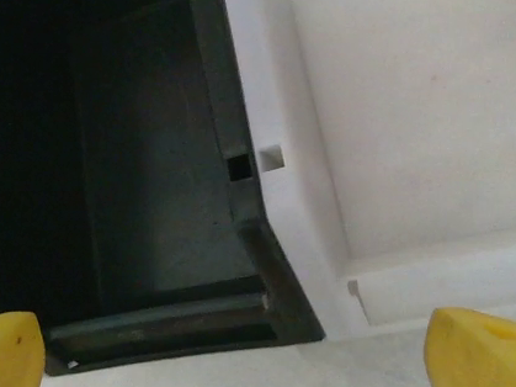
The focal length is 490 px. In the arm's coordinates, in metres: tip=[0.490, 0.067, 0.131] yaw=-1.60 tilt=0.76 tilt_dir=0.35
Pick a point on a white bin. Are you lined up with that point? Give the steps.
White bin: at (427, 102)
Where the gripper would land if it went straight down: (300, 310)
Error right in the image ≈ 0.048 m
Error up in the image ≈ 0.078 m
Image right, in the arm's axes = (cos(yaw), sin(yaw)) = (cos(-1.60), sin(-1.60)) = (-0.029, -1.000)
Image up, in the arm's axes = (-sin(yaw), cos(yaw)) = (1.000, -0.029)
Move = error right × image right + error up × image up = 0.048 × (-0.029, -1.000) + 0.078 × (1.000, -0.029) = (0.077, -0.050) m
Target = tip + move = (0.490, 0.067) + (0.077, -0.050) = (0.567, 0.017) m
Distance to move = √(0.077² + (-0.050)²) = 0.092 m
Lined up (within 0.02 m)? 0.092 ≥ 0.02, so no
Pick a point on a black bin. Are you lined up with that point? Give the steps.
Black bin: at (132, 164)
Where the gripper would land if it went straight down: (300, 310)
Error right in the image ≈ -0.091 m
Error up in the image ≈ 0.064 m
Image right, in the arm's axes = (cos(yaw), sin(yaw)) = (cos(-1.60), sin(-1.60)) = (-0.029, -1.000)
Image up, in the arm's axes = (-sin(yaw), cos(yaw)) = (1.000, -0.029)
Move = error right × image right + error up × image up = -0.091 × (-0.029, -1.000) + 0.064 × (1.000, -0.029) = (0.067, 0.089) m
Target = tip + move = (0.490, 0.067) + (0.067, 0.089) = (0.557, 0.156) m
Distance to move = √(0.067² + 0.089²) = 0.111 m
Lined up (within 0.02 m)? 0.111 ≥ 0.02, so no
